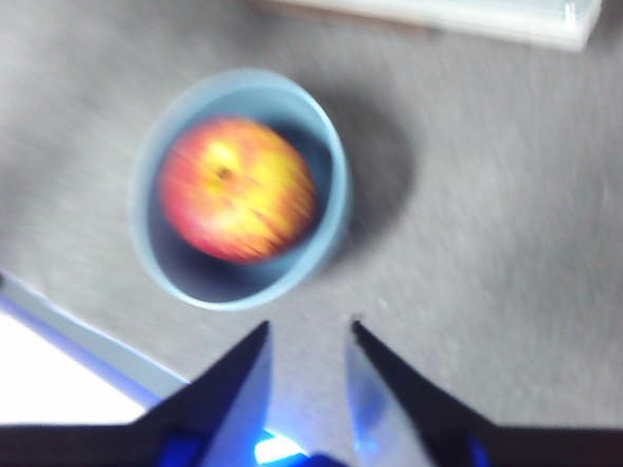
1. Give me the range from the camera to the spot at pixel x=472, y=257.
Looking through the camera, the spot at pixel x=472, y=257 is about 9.5 in away.
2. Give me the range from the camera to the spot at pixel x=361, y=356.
Looking through the camera, the spot at pixel x=361, y=356 is about 4.3 in away.
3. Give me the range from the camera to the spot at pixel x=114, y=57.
Looking through the camera, the spot at pixel x=114, y=57 is about 14.8 in away.
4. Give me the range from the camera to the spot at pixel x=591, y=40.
Looking through the camera, the spot at pixel x=591, y=40 is about 9.4 in away.
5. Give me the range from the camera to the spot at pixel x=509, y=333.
Looking through the camera, the spot at pixel x=509, y=333 is about 9.0 in away.
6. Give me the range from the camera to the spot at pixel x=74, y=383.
Looking through the camera, the spot at pixel x=74, y=383 is about 13.4 in away.
